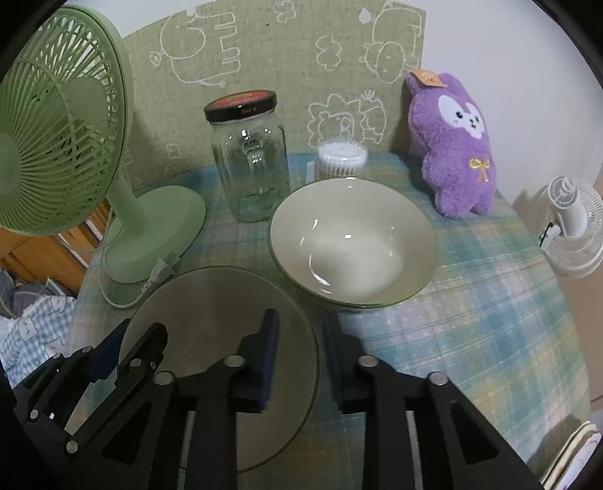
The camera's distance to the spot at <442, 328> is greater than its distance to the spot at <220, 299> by 23 millimeters.
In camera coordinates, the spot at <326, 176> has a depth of 235 millimeters.
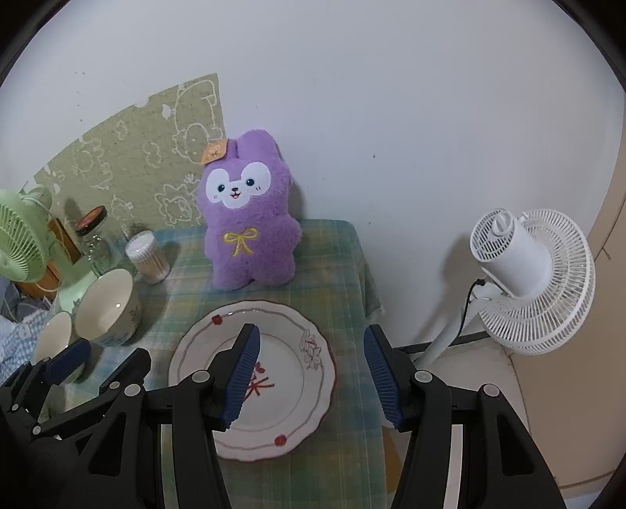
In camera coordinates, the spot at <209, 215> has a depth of 291 millimeters.
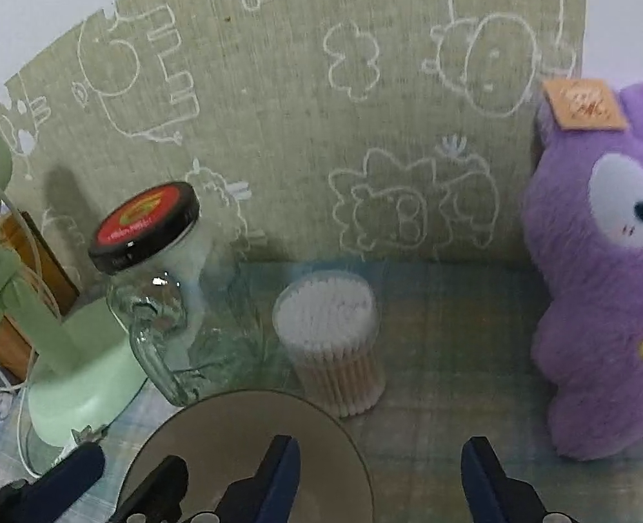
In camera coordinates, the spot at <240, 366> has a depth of 254 millimeters.
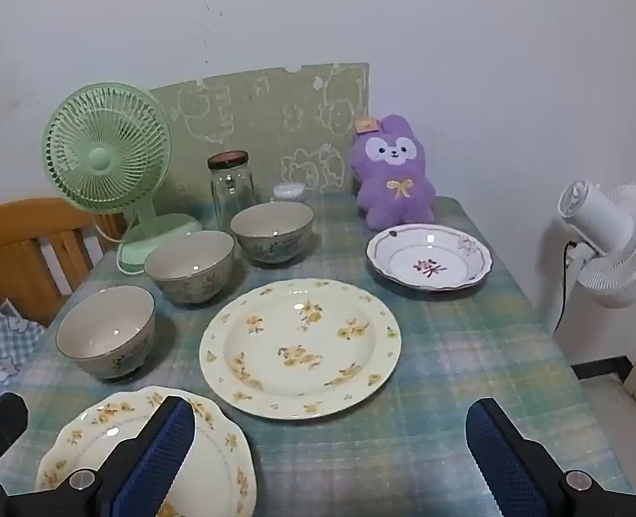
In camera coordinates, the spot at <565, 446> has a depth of 252 millimeters.
